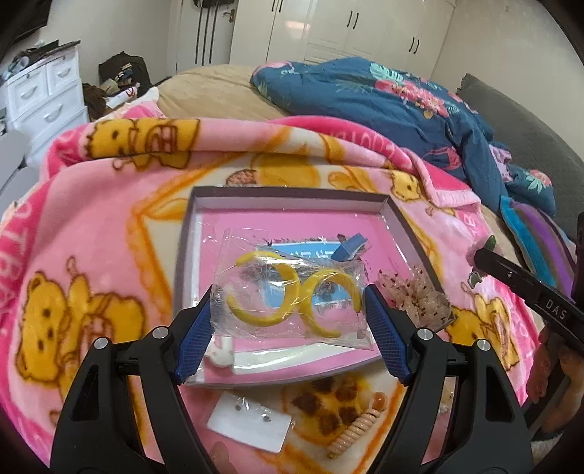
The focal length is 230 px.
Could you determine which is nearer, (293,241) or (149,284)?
(149,284)

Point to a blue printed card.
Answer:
[292,252]

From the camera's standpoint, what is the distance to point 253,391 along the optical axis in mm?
164

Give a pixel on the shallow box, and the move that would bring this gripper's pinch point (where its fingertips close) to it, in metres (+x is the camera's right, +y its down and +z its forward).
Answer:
[204,204], offset (-0.116, -0.072, 0.154)

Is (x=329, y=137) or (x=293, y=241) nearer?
(x=293, y=241)

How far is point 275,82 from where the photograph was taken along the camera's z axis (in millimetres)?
609

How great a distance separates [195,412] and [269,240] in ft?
0.707

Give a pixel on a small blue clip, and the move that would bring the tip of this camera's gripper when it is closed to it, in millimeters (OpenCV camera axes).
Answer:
(352, 247), offset (72, -17, 128)

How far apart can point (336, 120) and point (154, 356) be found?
1.645 ft

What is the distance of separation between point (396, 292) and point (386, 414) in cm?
14.5

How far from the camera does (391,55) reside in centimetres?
178.8

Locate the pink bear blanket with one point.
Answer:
[91,255]

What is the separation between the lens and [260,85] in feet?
2.263

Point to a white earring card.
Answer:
(250,425)

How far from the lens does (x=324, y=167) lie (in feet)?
1.352

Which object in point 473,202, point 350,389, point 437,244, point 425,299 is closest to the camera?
point 350,389

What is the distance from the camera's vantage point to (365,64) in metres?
0.506

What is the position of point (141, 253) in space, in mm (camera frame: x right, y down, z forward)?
(-177, 25, 221)

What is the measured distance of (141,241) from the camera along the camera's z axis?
23.0 cm

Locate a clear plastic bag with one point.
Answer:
(288, 292)

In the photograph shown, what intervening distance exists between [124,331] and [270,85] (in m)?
0.755

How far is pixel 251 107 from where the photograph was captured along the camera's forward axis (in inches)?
24.41

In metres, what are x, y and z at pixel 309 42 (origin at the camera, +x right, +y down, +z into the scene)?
(0.191, -2.020, 1.747)
